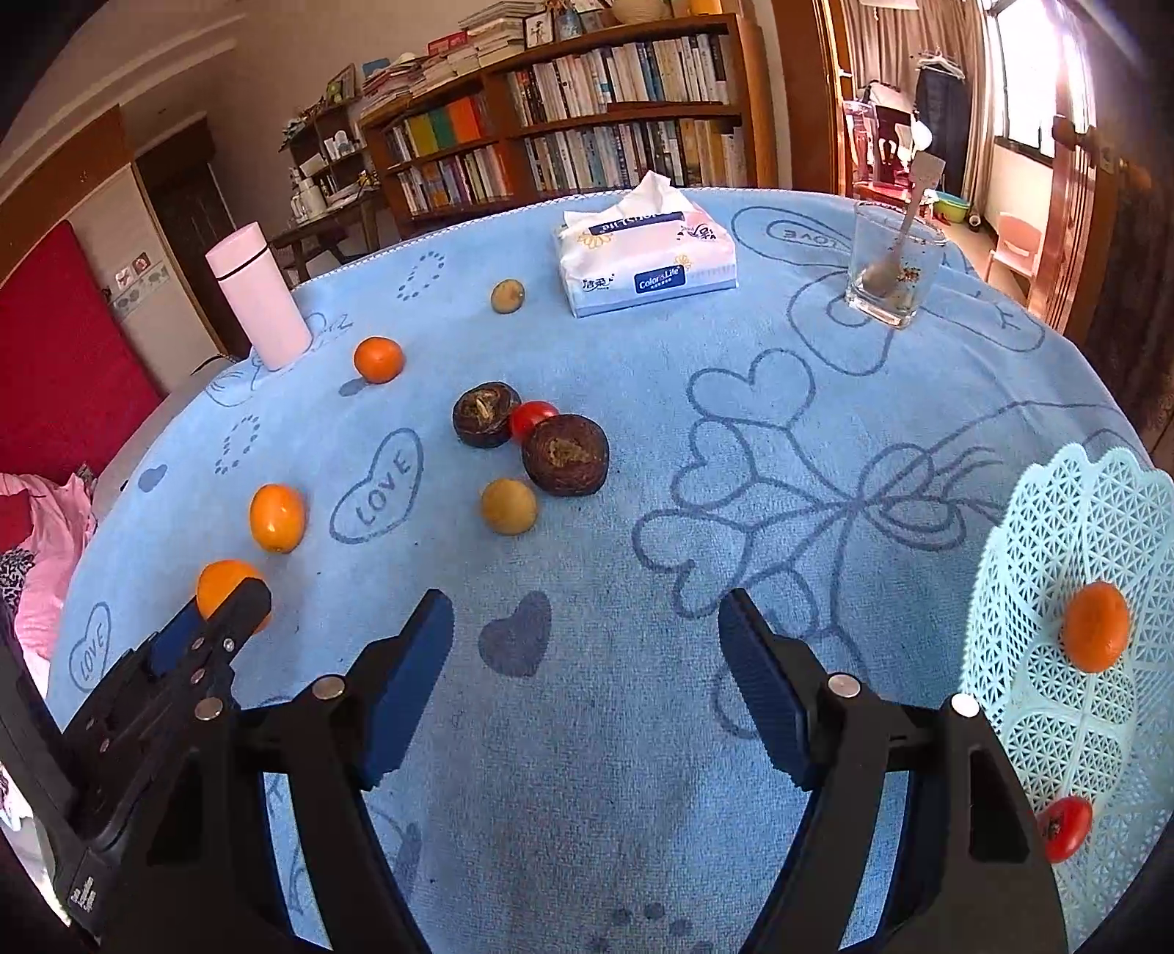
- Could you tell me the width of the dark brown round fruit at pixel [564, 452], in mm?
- 39 mm
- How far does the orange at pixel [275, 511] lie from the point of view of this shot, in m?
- 0.214 m
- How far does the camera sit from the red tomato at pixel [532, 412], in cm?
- 22.3 cm
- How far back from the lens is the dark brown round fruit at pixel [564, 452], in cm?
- 20.3 cm
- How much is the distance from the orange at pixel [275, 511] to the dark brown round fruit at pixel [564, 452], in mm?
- 169 mm
